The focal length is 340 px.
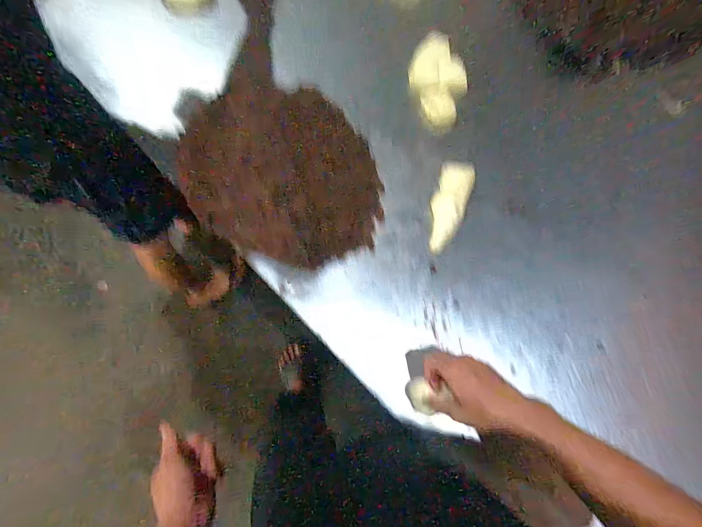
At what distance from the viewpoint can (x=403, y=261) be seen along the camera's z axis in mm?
555

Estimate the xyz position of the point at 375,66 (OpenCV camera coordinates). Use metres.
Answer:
(0.045, -0.371, 0.644)

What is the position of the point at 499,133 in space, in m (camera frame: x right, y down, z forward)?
(0.254, -0.224, 0.587)

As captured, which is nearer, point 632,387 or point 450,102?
point 632,387

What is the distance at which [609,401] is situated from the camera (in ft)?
1.685

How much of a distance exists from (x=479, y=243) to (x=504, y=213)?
0.212 ft

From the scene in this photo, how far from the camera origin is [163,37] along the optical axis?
2.109 ft

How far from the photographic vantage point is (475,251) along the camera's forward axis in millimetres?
561

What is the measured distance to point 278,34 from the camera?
2.154ft

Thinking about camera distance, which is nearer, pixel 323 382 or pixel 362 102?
pixel 323 382

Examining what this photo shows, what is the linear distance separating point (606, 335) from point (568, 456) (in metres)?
0.240

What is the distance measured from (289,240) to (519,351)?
39.9 cm

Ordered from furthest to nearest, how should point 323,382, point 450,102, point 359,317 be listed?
point 450,102, point 359,317, point 323,382

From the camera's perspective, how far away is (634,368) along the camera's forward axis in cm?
48.1

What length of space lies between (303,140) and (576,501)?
56.3cm

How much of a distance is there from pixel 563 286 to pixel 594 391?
6.54 inches

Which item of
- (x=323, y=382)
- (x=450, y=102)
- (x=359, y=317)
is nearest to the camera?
(x=323, y=382)

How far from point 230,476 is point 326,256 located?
1.030ft

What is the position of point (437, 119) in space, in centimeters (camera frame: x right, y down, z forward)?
(16.0, -26.6, 63.4)

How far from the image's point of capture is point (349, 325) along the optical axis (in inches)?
20.99

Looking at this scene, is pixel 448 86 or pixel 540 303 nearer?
pixel 540 303

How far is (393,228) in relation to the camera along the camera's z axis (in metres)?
0.574

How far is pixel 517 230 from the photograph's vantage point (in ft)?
1.813
